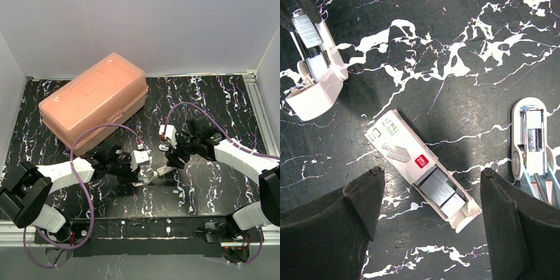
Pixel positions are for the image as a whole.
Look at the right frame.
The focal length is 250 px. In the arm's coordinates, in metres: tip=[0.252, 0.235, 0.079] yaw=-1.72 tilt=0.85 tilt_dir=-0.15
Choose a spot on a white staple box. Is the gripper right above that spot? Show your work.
White staple box: pixel (397, 143)
Going straight down, the gripper lands at: (433, 163)
Gap right in the image ≈ -0.026 m
Gap up in the image ≈ 0.015 m
Image right, in the arm's axes = (cos(yaw), sin(yaw)) = (cos(-1.72), sin(-1.72)) = (-0.149, -0.989)
Image up, in the arm's axes = (-sin(yaw), cos(yaw)) = (0.989, -0.149)
Move = gap right * image right + gap up * image up = -0.026 * (-0.149, -0.989) + 0.015 * (0.989, -0.149) = (0.019, 0.023) m
New position = tip + move = (0.252, 0.235) + (0.019, 0.023) = (0.271, 0.258) m
Length of the move = sqrt(0.019^2 + 0.023^2) = 0.030 m
Lined up (within 0.02 m)? 0.030 >= 0.02, so no
